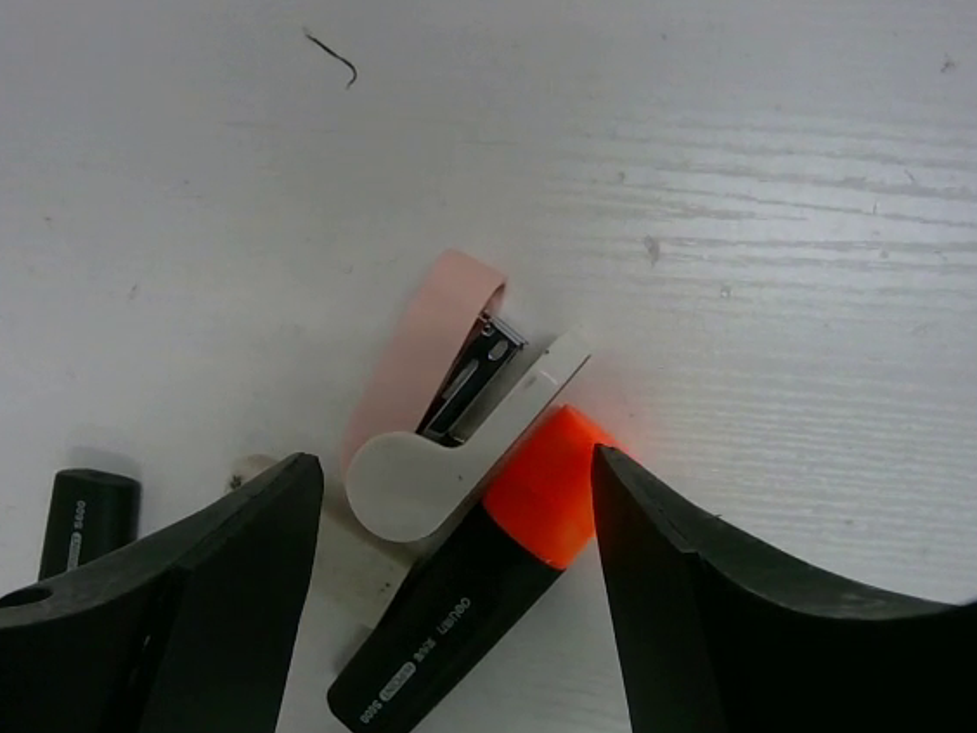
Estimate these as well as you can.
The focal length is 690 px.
the black marker at (82, 518) lateral side = left
side shift to align with the orange-tipped marker at (477, 596) = 5 mm right
distance camera to the black marker at (82, 518) = 188 mm
